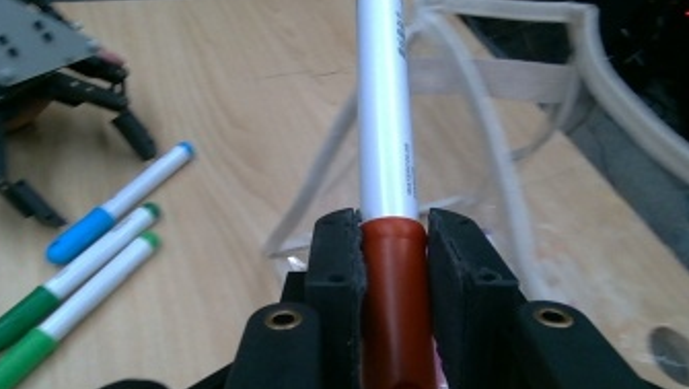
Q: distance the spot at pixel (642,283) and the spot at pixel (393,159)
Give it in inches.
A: 16 in
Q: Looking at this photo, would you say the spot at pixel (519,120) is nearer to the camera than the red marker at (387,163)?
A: no
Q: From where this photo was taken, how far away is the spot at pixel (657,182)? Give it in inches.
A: 61 in
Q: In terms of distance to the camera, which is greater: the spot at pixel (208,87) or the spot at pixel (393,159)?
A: the spot at pixel (208,87)
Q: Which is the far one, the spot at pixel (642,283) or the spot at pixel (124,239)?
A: the spot at pixel (642,283)
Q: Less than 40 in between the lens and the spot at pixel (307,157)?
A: yes
